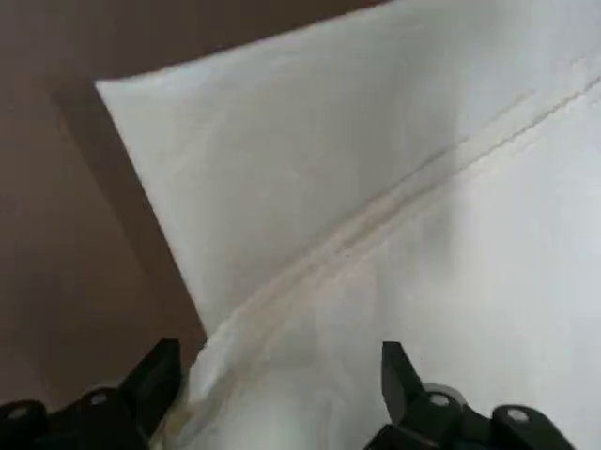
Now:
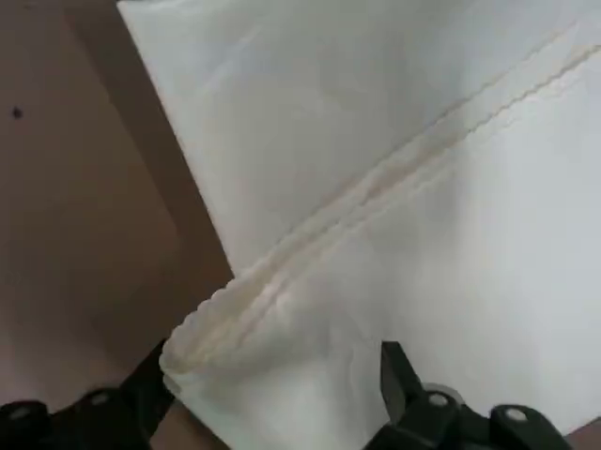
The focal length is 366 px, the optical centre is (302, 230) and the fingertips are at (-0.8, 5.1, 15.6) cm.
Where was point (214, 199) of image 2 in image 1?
[188, 262]
